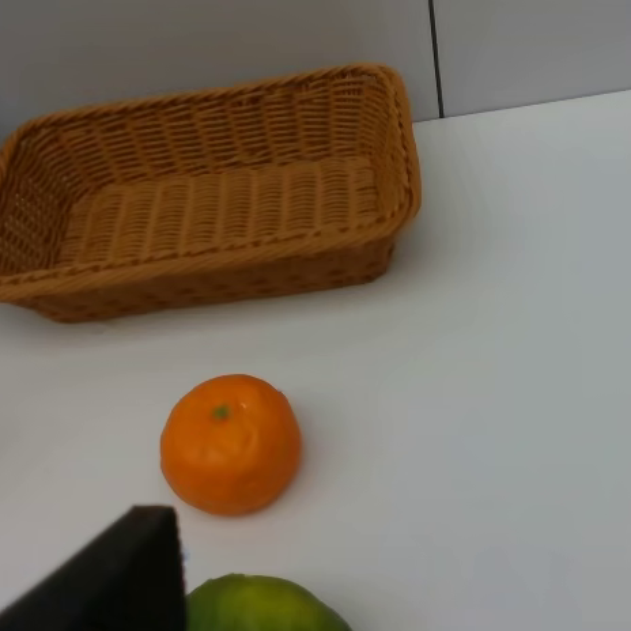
Question: With respect to the TCP, which is closer, the green citrus or the orange?
Answer: green citrus

